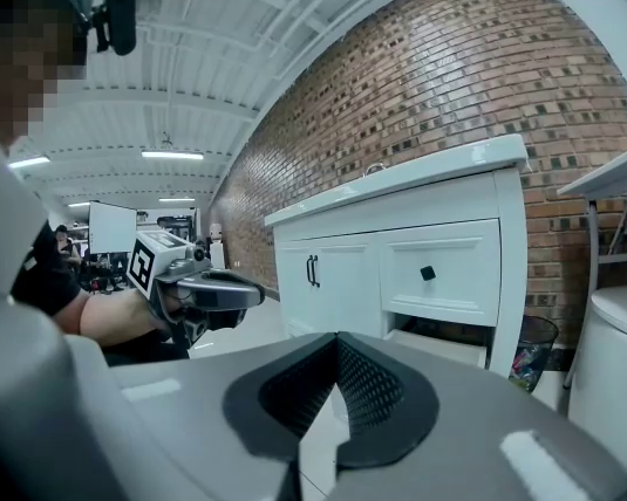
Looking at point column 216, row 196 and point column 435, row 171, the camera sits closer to point column 435, row 171.
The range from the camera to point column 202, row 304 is 0.20 m.
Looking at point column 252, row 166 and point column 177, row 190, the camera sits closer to point column 252, row 166.
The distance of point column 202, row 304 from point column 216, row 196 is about 5.35 m.
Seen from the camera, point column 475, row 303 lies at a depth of 0.27 m.
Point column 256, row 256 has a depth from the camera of 2.66 m.
